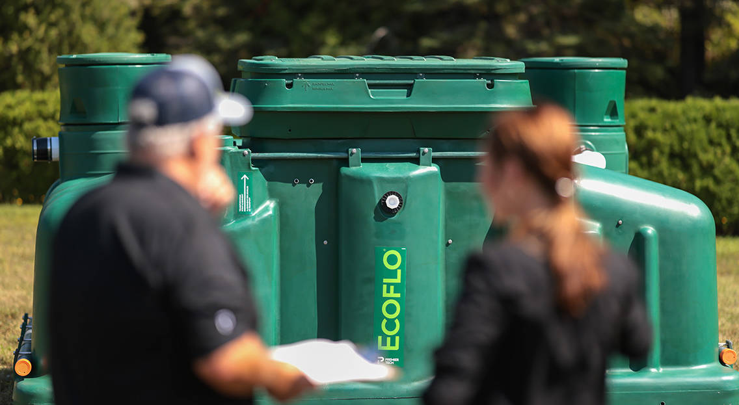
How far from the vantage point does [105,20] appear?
34.3 metres

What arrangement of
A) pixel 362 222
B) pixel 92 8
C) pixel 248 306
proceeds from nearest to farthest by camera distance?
pixel 248 306, pixel 362 222, pixel 92 8

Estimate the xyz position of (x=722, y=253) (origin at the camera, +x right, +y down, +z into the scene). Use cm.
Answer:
(381, 55, 2095)

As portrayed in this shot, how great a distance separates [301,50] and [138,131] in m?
34.1

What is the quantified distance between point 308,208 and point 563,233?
426 cm

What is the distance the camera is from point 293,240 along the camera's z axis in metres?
8.27

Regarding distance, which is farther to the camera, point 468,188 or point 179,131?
point 468,188

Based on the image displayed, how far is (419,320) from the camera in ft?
26.8

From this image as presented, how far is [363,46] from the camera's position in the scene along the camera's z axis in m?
36.7

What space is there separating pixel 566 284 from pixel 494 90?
14.1 feet

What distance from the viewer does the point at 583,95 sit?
11094 mm

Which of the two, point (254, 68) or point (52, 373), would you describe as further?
point (254, 68)

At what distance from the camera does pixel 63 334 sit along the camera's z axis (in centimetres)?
416

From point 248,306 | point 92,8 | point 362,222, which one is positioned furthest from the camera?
point 92,8

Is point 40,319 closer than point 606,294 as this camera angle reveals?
No

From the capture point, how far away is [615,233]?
8.47 meters

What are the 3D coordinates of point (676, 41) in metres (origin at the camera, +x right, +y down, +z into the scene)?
(5.94, -3.12, 37.56)

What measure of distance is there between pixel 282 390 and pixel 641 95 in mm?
32249

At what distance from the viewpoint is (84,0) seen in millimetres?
33812

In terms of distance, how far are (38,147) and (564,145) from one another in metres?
5.76

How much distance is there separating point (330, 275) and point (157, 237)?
450cm

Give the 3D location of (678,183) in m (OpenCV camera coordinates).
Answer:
(3.80, -0.23, 23.87)

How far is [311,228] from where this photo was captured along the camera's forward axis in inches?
325
